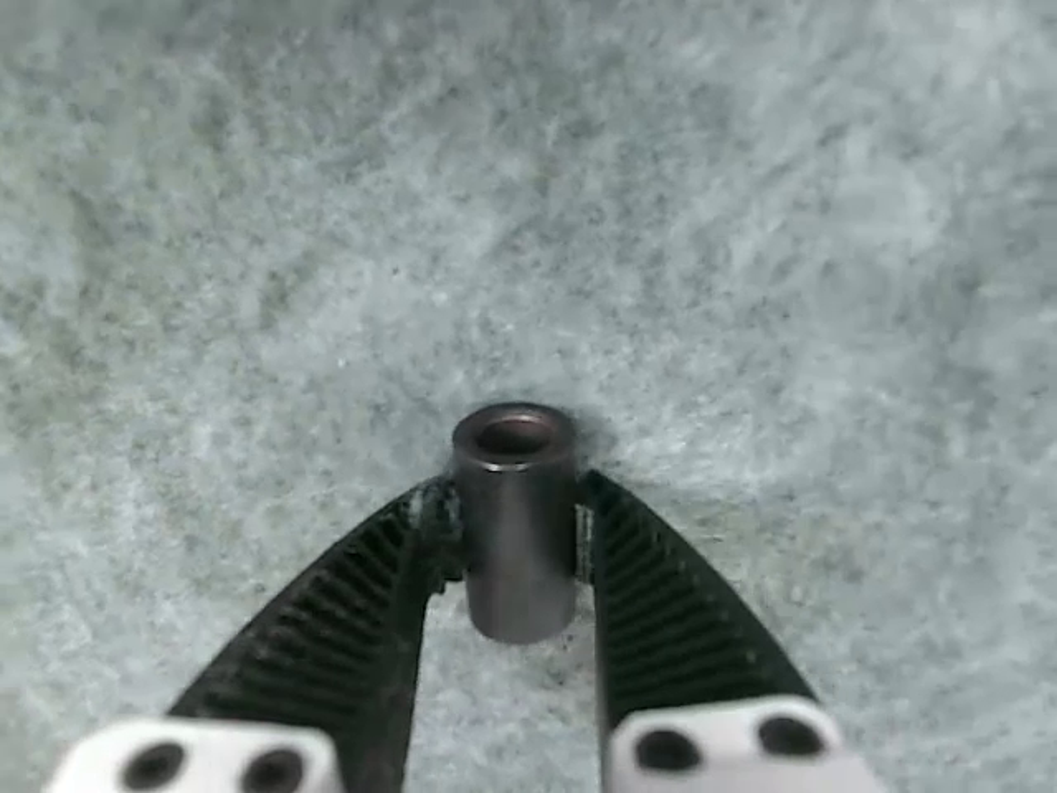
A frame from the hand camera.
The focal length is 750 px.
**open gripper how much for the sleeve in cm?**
1.7 cm

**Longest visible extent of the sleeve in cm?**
3.8 cm

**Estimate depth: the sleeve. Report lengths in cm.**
10.6 cm

